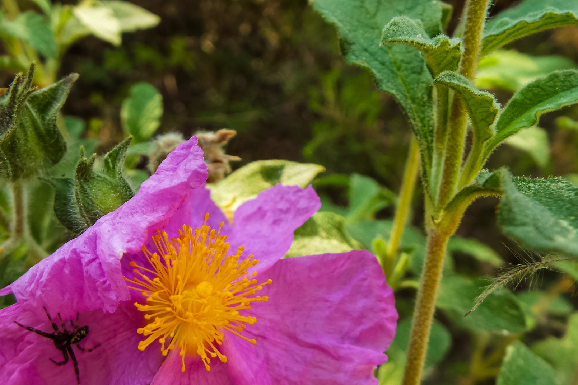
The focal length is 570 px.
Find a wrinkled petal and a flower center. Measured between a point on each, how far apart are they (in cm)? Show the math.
Wrinkled petal: pixel (113, 239), depth ≈ 5.9 cm
Flower center: pixel (196, 292), depth ≈ 7.4 cm
Offset in the image plane ≈ 1.1 cm
Depth offset = 7.4 − 5.9 = 1.5 cm
Total distance = √(offset in the image plane² + depth offset²) = √(1.1² + 1.5²) = 1.9 cm
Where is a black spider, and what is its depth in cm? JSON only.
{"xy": [64, 339], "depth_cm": 6.6}
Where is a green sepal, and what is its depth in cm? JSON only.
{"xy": [30, 127], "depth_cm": 7.0}
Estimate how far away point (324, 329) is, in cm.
7.3
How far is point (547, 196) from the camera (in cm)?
5.8
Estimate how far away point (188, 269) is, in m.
0.075
